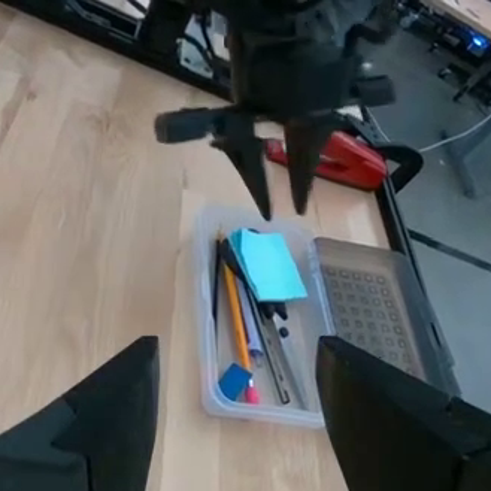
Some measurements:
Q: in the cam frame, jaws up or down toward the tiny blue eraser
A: down
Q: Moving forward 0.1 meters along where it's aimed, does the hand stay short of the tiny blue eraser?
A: Yep.
